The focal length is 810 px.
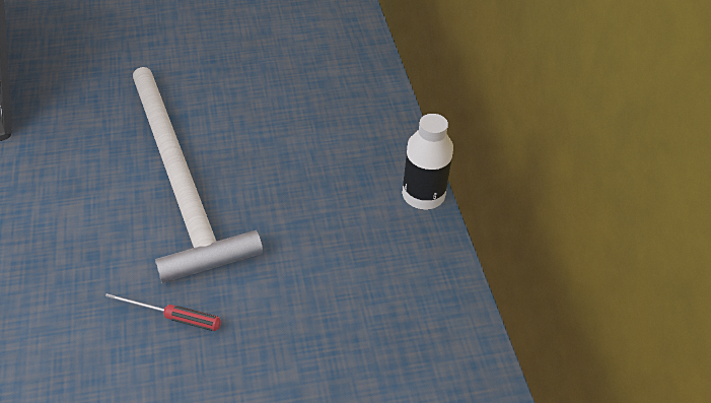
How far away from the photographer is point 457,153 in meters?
1.38

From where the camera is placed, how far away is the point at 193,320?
79.7cm

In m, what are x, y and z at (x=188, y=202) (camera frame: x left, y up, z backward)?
(0.184, -0.001, -0.885)

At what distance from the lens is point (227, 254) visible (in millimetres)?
844

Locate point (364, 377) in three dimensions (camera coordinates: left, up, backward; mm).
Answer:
(-9, -169, -776)

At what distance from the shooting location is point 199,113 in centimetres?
102.1

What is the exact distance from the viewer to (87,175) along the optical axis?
37.11 inches

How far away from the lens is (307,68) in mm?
1086

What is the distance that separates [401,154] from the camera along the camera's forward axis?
0.98m

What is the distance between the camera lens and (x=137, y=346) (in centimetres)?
79.0

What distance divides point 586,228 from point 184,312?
45.9 cm
